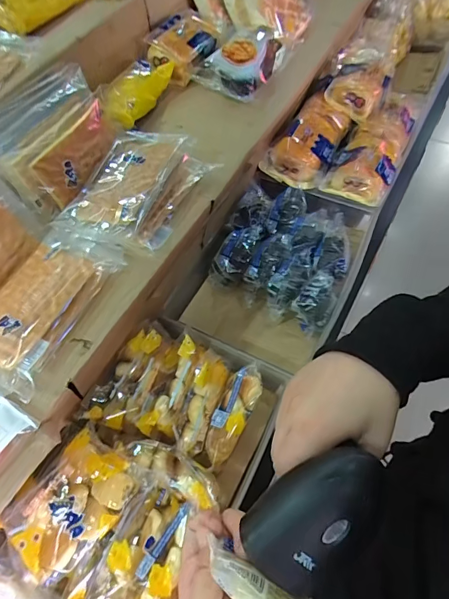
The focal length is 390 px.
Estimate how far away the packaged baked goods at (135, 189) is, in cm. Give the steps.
Opposite edges: (54, 222), (217, 165)
Real size ≈ 20.0 cm
Size in the image = √((217 − 54)² + (222 − 165)²) = 173 px
Depth = focal length × real size ÷ size in the image = 390 × 20.0 ÷ 173 = 45.1 cm
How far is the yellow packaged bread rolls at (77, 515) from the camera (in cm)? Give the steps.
Opposite edges: (123, 454), (25, 577)
Real size ≈ 15.2 cm
Size in the image = √((123 − 25)² + (577 − 454)²) = 157 px
Depth = focal length × real size ÷ size in the image = 390 × 15.2 ÷ 157 = 37.8 cm
